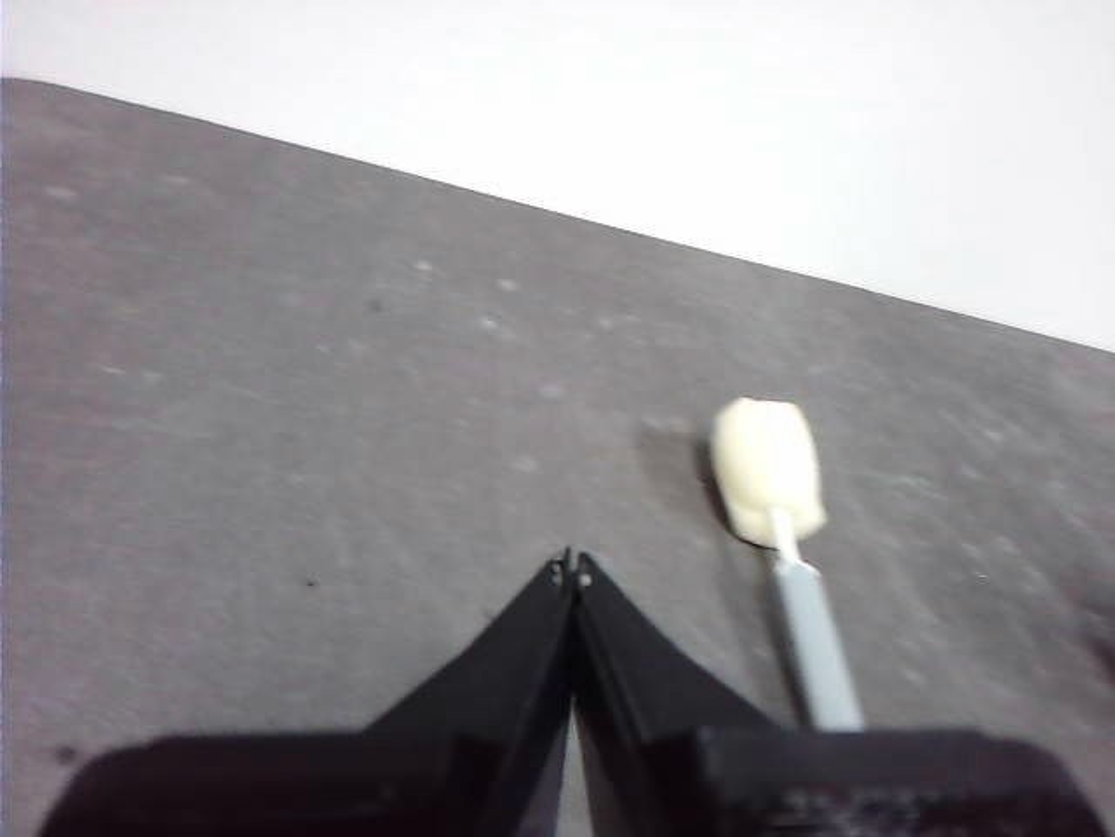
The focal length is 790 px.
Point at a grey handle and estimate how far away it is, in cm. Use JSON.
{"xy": [810, 626], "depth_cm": 35.9}
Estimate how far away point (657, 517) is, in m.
0.425
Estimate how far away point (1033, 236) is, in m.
0.852
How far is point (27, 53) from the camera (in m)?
0.657
